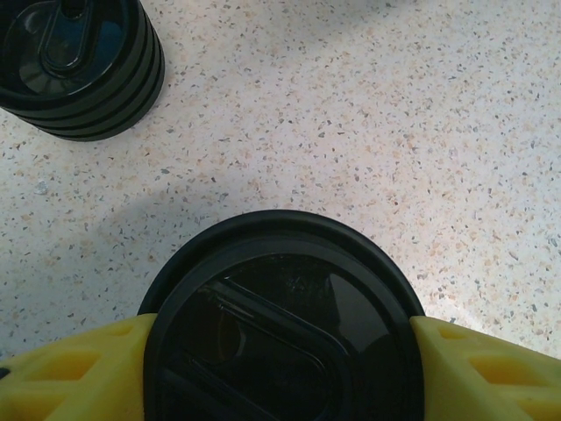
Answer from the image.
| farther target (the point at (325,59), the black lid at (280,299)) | The point at (325,59) |
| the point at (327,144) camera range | 0.210 m |
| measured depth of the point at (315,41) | 0.227 m |
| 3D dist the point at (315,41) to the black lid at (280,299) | 0.197 m |
